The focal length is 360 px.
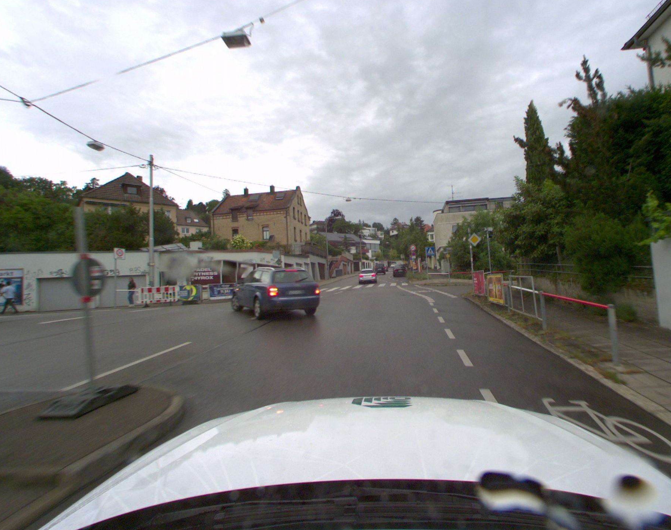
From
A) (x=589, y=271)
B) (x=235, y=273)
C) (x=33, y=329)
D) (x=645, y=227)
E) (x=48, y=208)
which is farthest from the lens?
(x=48, y=208)

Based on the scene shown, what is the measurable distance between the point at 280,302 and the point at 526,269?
34.2 ft

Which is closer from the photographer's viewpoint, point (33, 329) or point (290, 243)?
point (33, 329)

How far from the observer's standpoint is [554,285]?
1086 cm

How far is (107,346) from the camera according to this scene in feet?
25.1

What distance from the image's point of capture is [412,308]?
39.5ft

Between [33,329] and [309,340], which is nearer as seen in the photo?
[309,340]

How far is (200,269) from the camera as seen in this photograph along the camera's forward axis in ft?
88.4

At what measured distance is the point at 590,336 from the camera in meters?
6.10

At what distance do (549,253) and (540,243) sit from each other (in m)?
0.59

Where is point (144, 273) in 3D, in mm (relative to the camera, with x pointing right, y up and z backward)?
(-12170, -543, -25066)

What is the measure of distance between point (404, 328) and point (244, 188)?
182 feet

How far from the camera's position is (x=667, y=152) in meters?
8.71

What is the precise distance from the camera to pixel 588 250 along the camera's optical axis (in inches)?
309

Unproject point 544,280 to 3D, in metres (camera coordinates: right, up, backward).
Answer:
(7.25, -0.53, -11.66)

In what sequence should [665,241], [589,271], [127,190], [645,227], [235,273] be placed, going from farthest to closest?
[127,190] > [235,273] > [589,271] > [645,227] > [665,241]

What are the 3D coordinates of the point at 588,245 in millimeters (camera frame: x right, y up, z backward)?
(5659, 422, -7414)

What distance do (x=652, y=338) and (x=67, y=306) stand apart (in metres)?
28.6

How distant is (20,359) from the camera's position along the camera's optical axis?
22.8ft

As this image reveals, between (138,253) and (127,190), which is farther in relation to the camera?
(127,190)

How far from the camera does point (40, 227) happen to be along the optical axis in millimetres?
29196

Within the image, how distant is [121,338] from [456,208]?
1742 inches

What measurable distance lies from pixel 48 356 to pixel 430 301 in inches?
445
